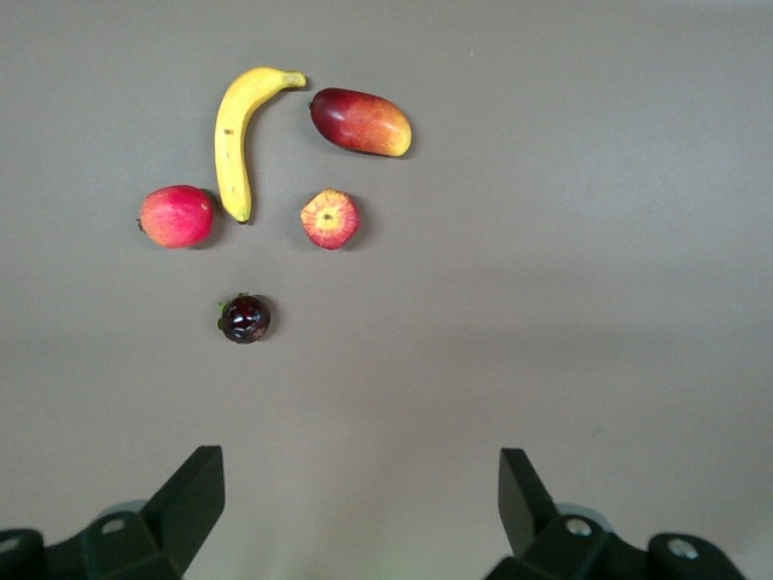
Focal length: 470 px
**What's the biggest dimension of the mango? Roughly is fine.**
0.12 metres.

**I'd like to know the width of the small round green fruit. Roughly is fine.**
Not found.

**What's the range from the camera to the small dark fruit? Roughly is fine.**
0.57 metres.

